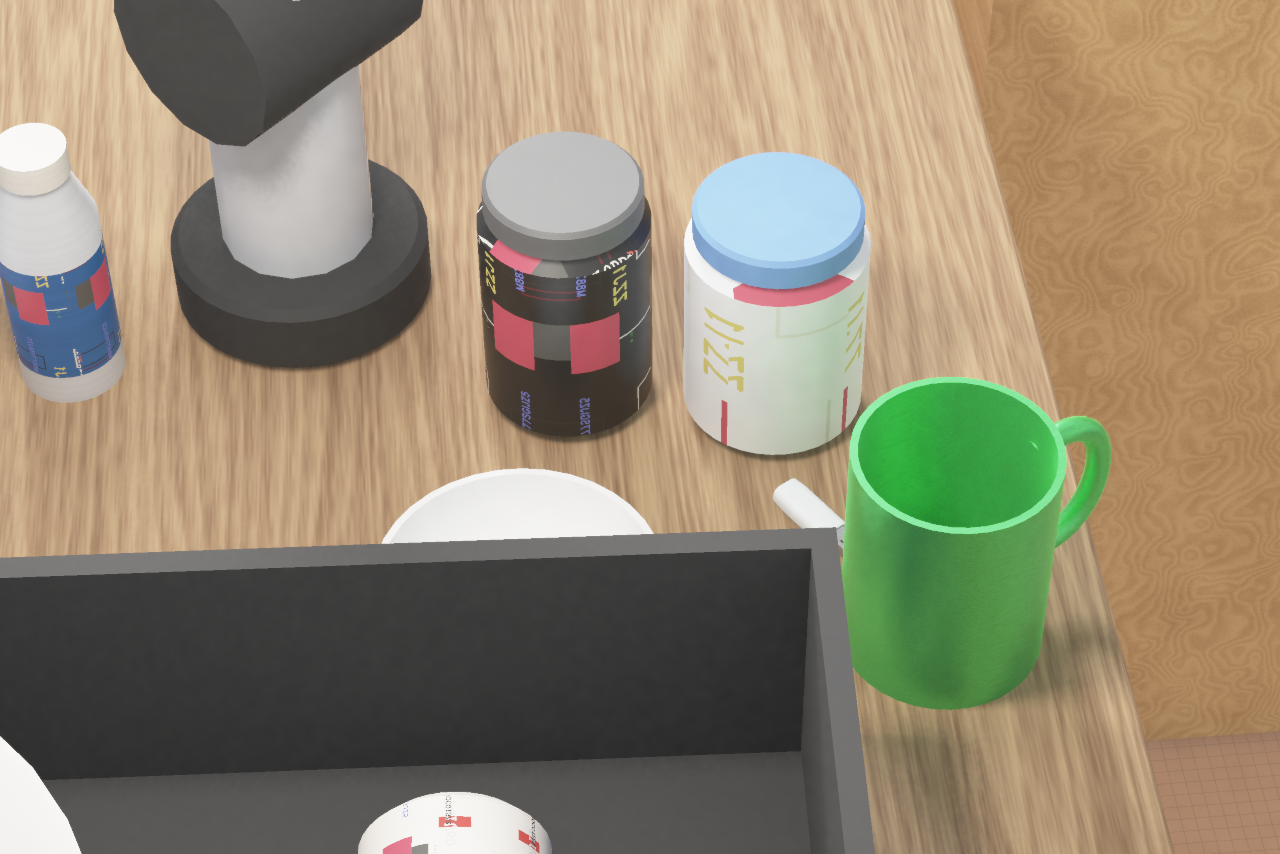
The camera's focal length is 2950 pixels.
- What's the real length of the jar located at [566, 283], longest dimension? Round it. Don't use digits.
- thirteen centimetres
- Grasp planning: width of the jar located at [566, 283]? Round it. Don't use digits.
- seven centimetres
